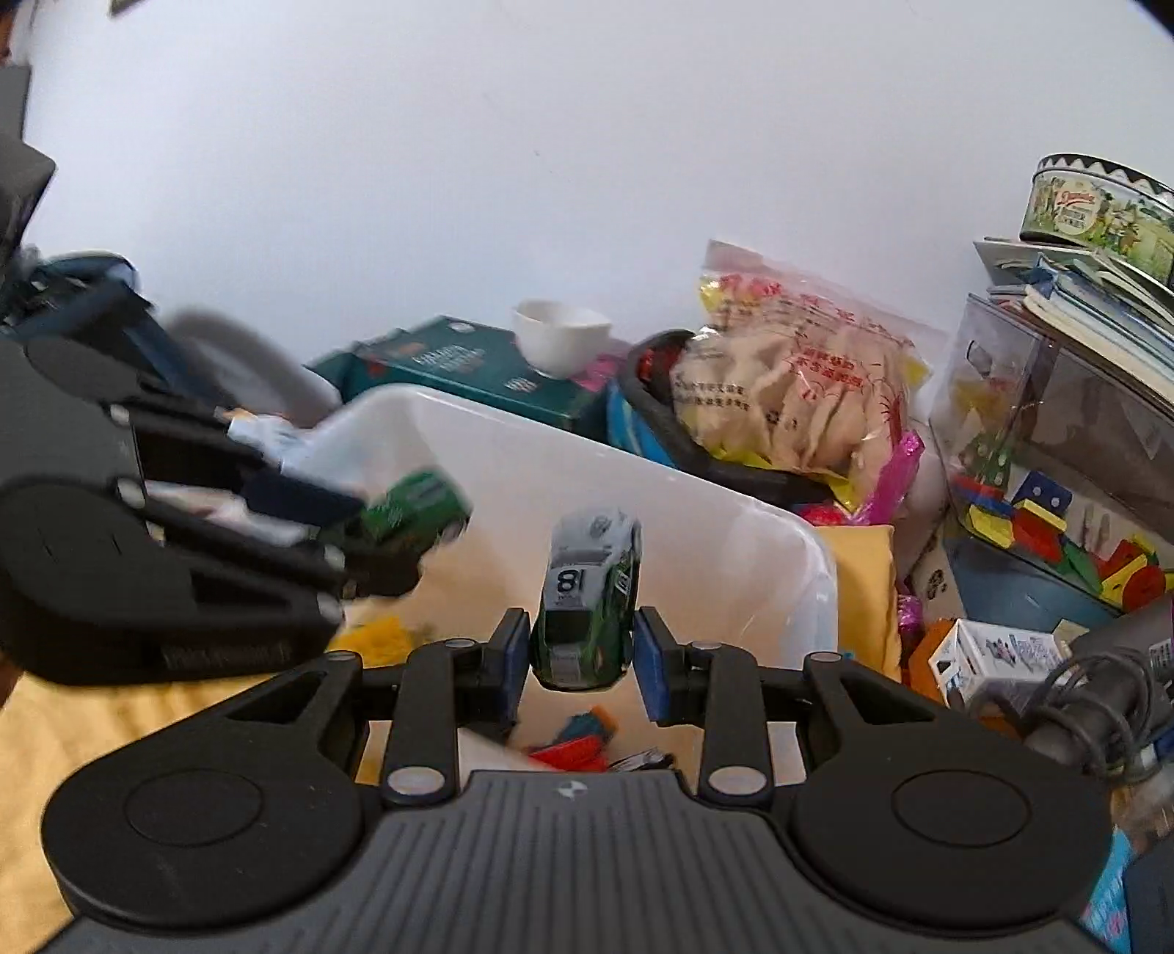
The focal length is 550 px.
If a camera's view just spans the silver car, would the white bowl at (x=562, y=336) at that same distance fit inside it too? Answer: no
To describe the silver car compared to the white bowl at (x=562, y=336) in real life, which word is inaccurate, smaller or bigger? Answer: bigger
